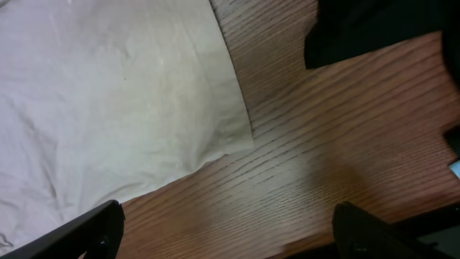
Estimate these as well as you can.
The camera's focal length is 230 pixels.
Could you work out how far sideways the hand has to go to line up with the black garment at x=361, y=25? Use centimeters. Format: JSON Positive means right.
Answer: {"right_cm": 10.7}
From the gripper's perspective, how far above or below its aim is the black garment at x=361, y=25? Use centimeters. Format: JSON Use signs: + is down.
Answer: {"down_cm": -6.9}
